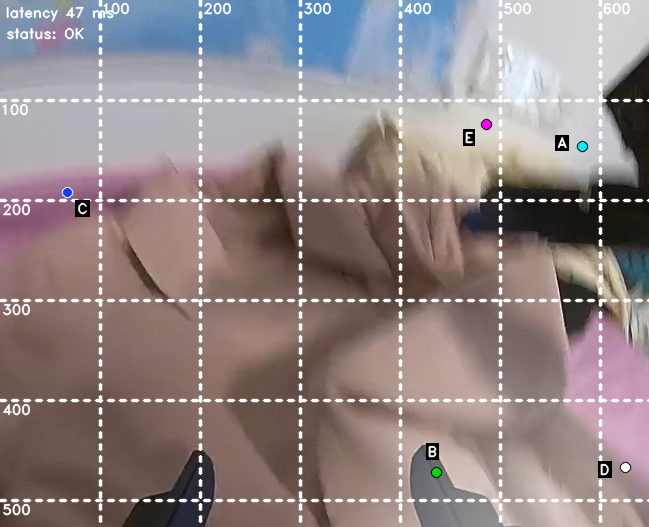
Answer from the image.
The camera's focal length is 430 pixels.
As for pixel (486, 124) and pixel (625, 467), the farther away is pixel (486, 124).
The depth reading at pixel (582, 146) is 71.0 cm.
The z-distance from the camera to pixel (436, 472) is 8.8 cm.
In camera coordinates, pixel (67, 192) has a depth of 32.7 cm.
